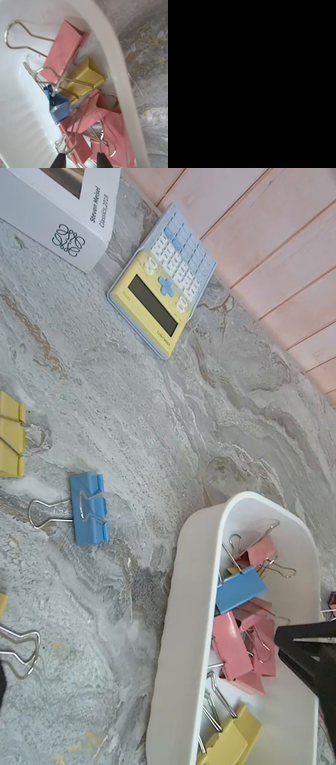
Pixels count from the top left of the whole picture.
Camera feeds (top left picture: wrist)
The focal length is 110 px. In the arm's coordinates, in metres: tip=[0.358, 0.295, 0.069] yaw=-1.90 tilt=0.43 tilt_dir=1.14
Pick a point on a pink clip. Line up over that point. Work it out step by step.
Pink clip: at (93, 109)
Where the gripper would land: (98, 126)
Error right in the image ≈ -0.003 m
Error up in the image ≈ 0.030 m
Image right, in the arm's axes = (cos(yaw), sin(yaw)) = (cos(-1.90), sin(-1.90)) = (-0.323, -0.946)
Image up, in the arm's axes = (-sin(yaw), cos(yaw)) = (0.946, -0.323)
Move = error right × image right + error up × image up = -0.003 × (-0.323, -0.946) + 0.030 × (0.946, -0.323) = (0.029, -0.007) m
New position = tip + move = (0.358, 0.295) + (0.029, -0.007) = (0.387, 0.288) m
Distance to move = √(0.029² + (-0.007)²) = 0.030 m
Lined up before the move (within 0.02 m)? 0.030 ≥ 0.02, so no
